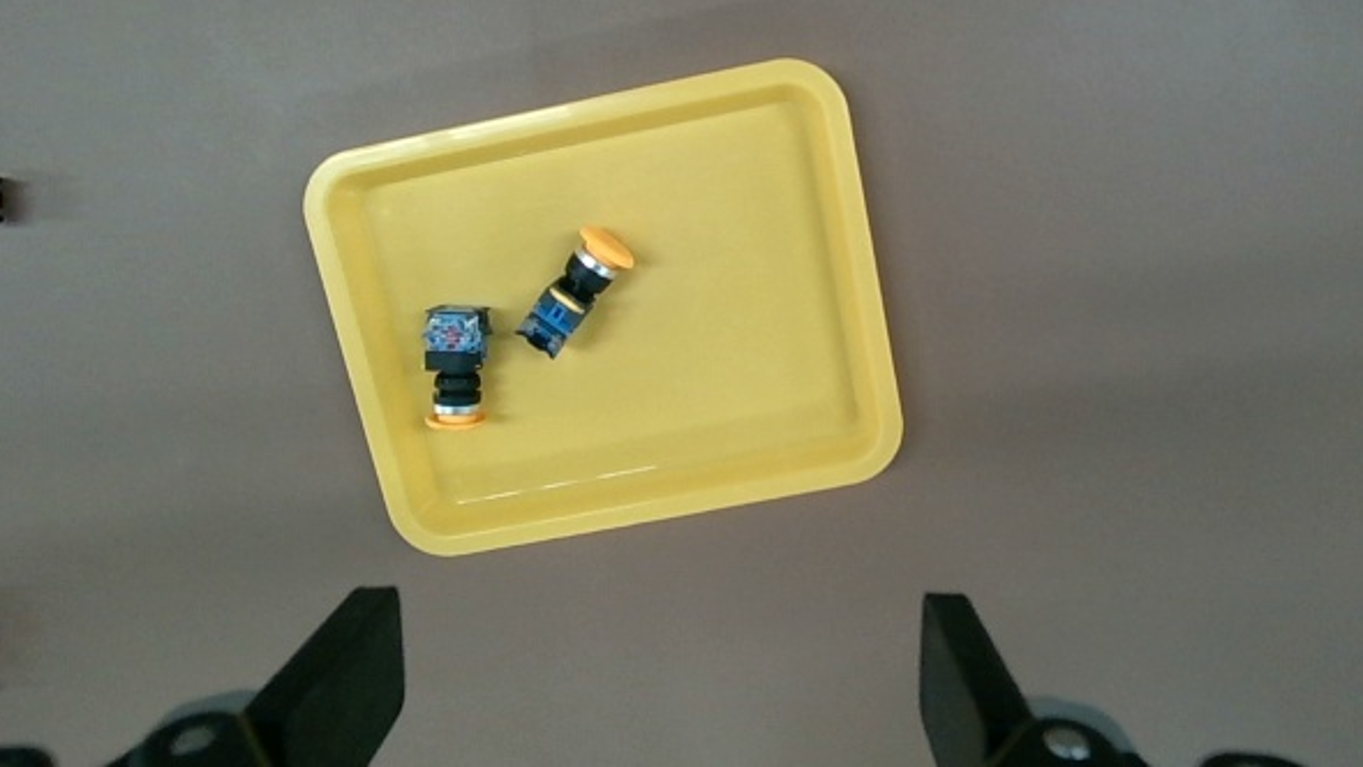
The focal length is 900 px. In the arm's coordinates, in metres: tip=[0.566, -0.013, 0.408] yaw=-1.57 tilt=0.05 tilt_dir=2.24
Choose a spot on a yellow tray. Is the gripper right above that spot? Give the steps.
Yellow tray: pixel (728, 377)
Where the gripper would land: (730, 291)
Error right in the image ≈ -0.002 m
Error up in the image ≈ -0.057 m
Image right, in the arm's axes = (cos(yaw), sin(yaw)) = (cos(-1.57), sin(-1.57)) = (0.001, -1.000)
Image up, in the arm's axes = (-sin(yaw), cos(yaw)) = (1.000, 0.001)
Move = error right × image right + error up × image up = -0.002 × (0.001, -1.000) + (-0.057) × (1.000, 0.001) = (-0.057, 0.002) m
Target = tip + move = (0.566, -0.013) + (-0.057, 0.002) = (0.509, -0.011) m
Length of the move = √((-0.057)² + 0.002²) = 0.057 m
Lined up (within 0.02 m)? 0.057 ≥ 0.02, so no
